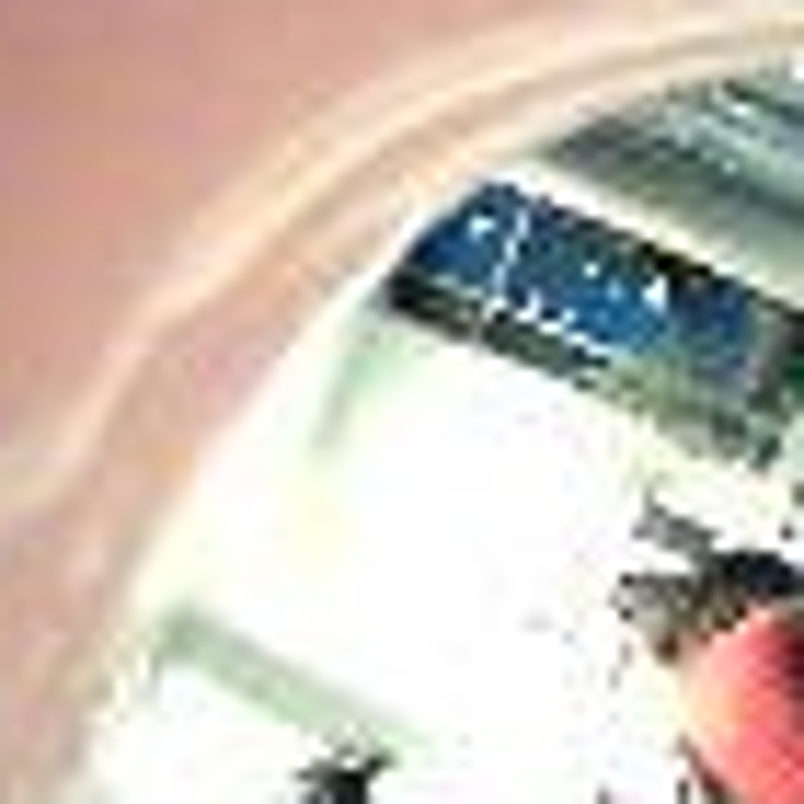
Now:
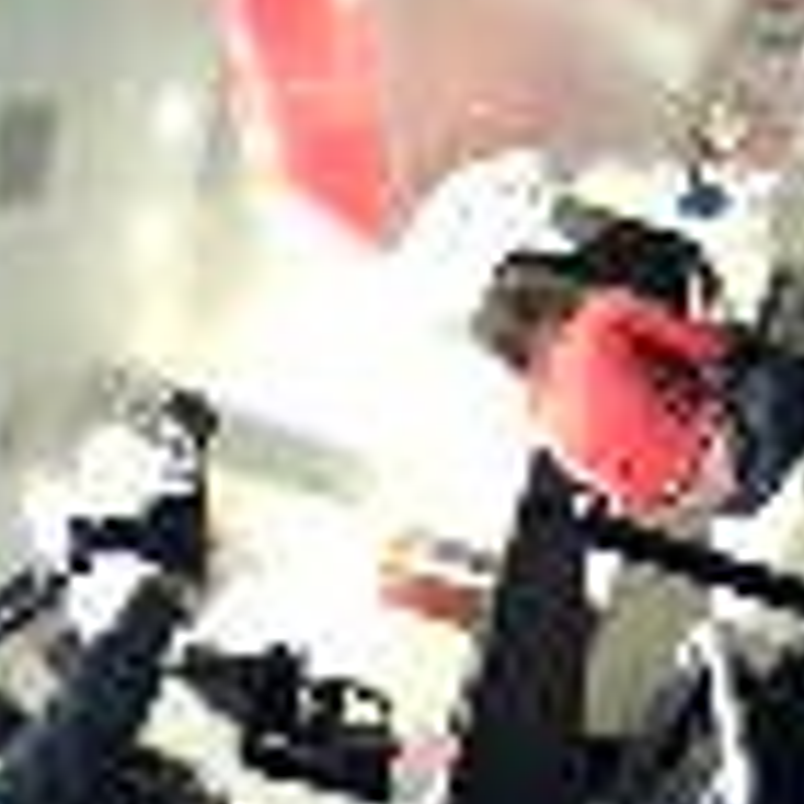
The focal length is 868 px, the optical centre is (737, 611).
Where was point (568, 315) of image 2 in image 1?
[711, 642]
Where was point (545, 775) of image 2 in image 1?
out of view
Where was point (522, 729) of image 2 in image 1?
out of view
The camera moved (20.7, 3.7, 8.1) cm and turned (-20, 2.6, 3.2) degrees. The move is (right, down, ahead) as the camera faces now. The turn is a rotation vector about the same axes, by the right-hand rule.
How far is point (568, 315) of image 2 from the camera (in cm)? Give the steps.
Match in image 1: (711, 642)
Lens distortion: too large to triangulate
Depth ≈ 186.3 cm
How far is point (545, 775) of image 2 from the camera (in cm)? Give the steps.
Match in image 1: out of view, so can't triangulate
Depth ≈ 68.3 cm
